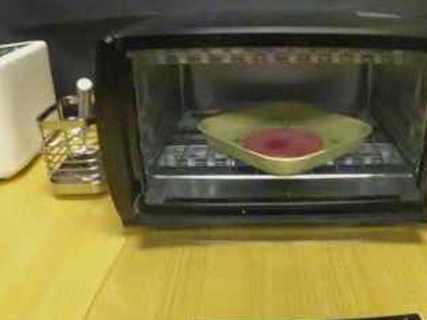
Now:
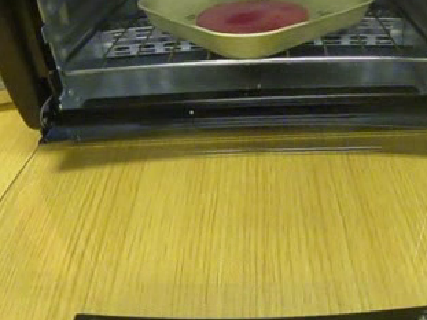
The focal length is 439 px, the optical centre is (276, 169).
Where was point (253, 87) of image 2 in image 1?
[284, 195]
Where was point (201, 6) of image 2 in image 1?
[243, 131]
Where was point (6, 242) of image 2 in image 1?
[105, 295]
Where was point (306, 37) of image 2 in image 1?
[323, 160]
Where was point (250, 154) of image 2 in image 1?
[284, 242]
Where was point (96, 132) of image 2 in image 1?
[168, 221]
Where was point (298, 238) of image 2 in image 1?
[321, 295]
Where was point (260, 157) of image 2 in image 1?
[291, 244]
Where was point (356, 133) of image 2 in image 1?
[357, 229]
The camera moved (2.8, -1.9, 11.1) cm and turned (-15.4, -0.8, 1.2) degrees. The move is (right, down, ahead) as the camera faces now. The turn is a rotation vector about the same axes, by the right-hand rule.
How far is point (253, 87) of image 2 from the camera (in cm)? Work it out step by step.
In image 1: (284, 195)
Lens distortion: too large to triangulate
Estimated depth ~ 25.9 cm
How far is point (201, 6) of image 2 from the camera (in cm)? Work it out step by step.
In image 1: (243, 131)
Lens distortion: too large to triangulate
Estimated depth ~ 29.8 cm
